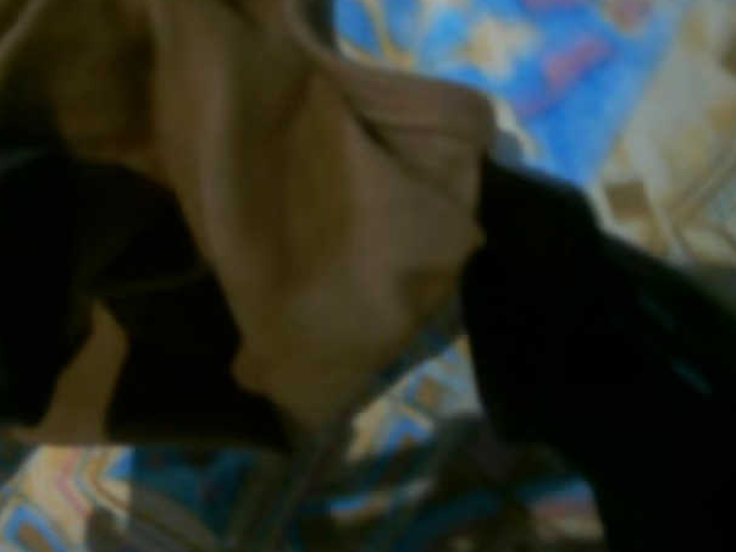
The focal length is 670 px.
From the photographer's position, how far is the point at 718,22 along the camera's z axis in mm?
138

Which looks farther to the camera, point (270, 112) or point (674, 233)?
point (674, 233)

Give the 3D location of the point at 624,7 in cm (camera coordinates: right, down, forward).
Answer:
(4.9, -5.3, 13.8)

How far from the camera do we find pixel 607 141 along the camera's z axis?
0.14 m

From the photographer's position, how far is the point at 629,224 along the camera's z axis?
141 mm

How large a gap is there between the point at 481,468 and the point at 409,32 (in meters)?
0.09

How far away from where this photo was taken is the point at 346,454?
0.14m

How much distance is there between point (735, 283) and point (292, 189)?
0.09 meters

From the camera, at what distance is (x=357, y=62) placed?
113mm

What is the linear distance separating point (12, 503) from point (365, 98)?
0.12m

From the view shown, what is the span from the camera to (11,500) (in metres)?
0.14

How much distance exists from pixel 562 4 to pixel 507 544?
10.8 cm

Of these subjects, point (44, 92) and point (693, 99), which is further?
point (693, 99)

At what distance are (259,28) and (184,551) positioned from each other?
11.0 cm

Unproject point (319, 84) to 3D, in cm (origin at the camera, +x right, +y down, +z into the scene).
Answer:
(-0.8, -3.1, 10.8)

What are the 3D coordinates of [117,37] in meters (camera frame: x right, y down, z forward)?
(-0.040, -0.039, 0.101)

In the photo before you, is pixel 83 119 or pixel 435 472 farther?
pixel 435 472

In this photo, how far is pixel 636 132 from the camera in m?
0.14

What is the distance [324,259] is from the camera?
0.343 feet

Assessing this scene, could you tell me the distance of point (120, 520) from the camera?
5.69 inches

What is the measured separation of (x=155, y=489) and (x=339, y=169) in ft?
0.28
